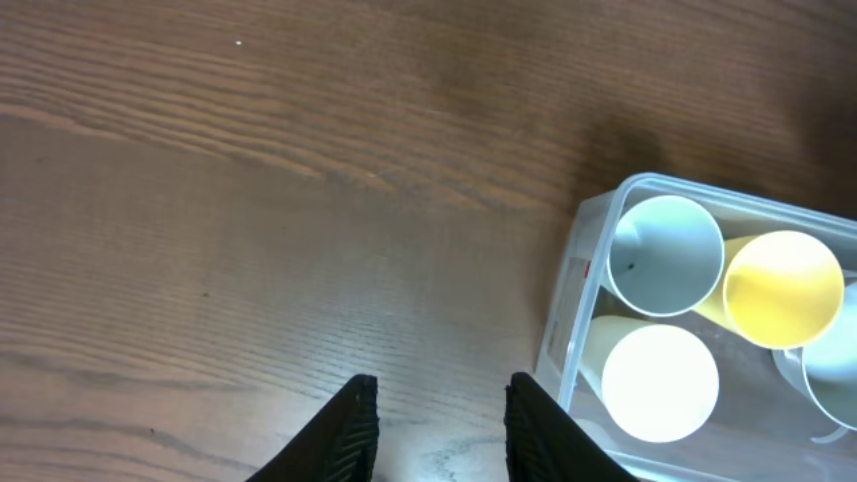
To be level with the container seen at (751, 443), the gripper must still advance 190 mm.
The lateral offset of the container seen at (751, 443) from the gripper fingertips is 281 mm to the right.
